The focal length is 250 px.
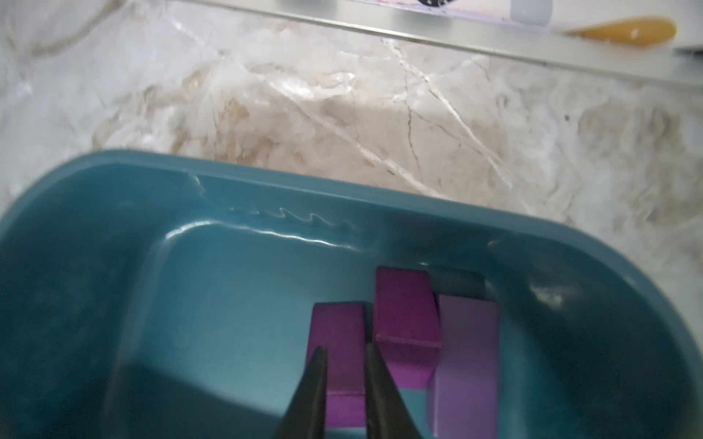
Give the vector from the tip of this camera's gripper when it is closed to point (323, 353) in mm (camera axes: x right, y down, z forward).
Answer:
(-9, -5, -7)

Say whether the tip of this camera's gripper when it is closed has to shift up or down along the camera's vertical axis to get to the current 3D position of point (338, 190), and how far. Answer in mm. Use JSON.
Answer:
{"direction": "up", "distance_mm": 60}

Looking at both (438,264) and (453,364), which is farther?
(438,264)

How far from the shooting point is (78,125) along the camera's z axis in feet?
0.585

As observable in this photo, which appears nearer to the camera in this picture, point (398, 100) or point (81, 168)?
point (81, 168)

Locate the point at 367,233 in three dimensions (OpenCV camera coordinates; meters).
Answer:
(0.011, 0.008, 0.131)

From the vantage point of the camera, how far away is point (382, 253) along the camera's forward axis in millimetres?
141

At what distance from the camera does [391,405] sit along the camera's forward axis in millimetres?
65

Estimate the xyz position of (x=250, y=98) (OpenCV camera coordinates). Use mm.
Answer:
(-66, -77, 170)

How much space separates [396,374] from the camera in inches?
4.78

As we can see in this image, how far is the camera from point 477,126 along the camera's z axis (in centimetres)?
15.3

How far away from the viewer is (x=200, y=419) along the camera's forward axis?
0.446 ft

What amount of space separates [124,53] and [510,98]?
276 mm

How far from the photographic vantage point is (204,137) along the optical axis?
168 mm

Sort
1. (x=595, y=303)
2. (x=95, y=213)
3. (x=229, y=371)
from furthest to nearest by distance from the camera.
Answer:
(x=229, y=371) → (x=95, y=213) → (x=595, y=303)

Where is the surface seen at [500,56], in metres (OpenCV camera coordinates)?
(0.100, -0.098, 0.160)

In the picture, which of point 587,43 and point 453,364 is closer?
point 453,364

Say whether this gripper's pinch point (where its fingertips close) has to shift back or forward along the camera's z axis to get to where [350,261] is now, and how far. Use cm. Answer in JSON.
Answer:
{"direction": "forward", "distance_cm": 4.8}

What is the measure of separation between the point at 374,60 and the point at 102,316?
0.213m

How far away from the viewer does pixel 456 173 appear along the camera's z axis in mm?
150

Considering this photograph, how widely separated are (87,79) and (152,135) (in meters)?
0.073

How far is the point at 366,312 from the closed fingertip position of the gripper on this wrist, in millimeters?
44

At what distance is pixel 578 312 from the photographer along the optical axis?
9.6 cm

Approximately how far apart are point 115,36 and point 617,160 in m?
0.352

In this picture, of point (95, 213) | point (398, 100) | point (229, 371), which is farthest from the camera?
point (398, 100)

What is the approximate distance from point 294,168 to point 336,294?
0.078 metres

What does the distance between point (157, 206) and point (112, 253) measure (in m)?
0.033
